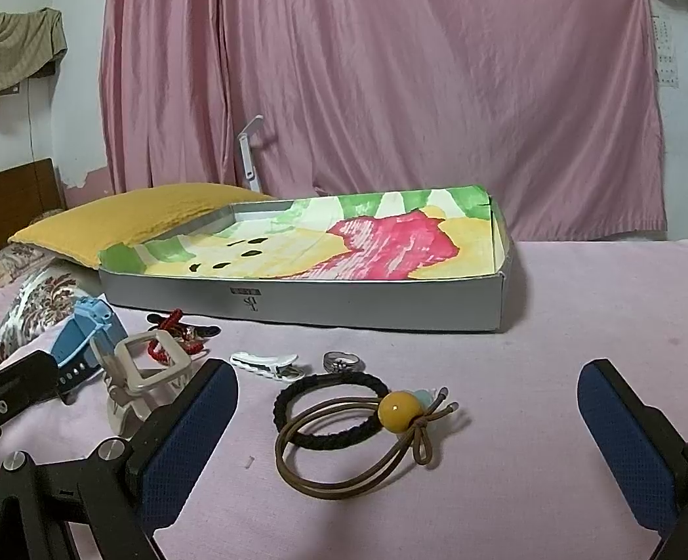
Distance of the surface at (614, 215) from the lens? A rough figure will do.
About 117 cm.
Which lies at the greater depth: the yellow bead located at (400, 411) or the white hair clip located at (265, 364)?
The white hair clip.
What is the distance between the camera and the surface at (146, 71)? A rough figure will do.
About 156 cm.
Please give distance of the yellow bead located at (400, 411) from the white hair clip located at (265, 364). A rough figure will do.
About 9 cm.
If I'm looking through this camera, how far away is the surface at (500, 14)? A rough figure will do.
About 102 cm.
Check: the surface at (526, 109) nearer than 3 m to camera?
Yes.
